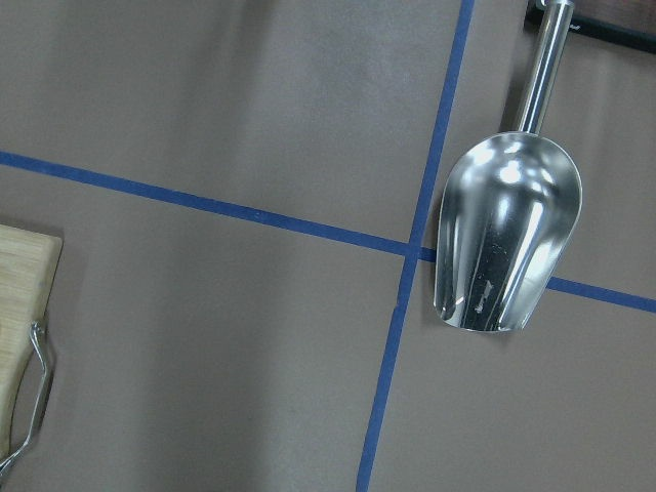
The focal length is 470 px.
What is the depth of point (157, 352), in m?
0.355
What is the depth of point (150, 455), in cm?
35.1
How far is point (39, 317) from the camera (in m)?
0.344
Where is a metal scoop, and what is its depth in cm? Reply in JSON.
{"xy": [510, 202], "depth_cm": 33.1}
